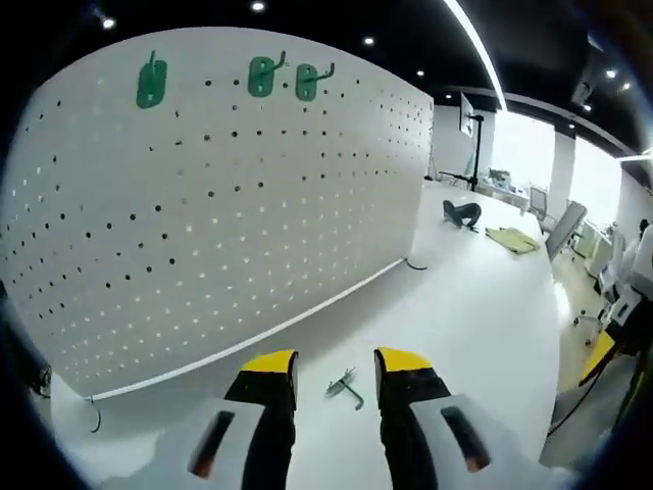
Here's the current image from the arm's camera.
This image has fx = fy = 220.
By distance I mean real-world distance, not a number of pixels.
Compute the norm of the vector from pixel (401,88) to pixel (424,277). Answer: 364mm
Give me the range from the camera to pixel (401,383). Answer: 66mm
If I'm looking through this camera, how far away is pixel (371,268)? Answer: 396mm
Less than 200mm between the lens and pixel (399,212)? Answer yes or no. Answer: No
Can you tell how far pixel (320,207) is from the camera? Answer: 258mm
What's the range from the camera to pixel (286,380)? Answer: 76mm
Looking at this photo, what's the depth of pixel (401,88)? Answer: 265mm
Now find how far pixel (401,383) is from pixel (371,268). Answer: 334mm
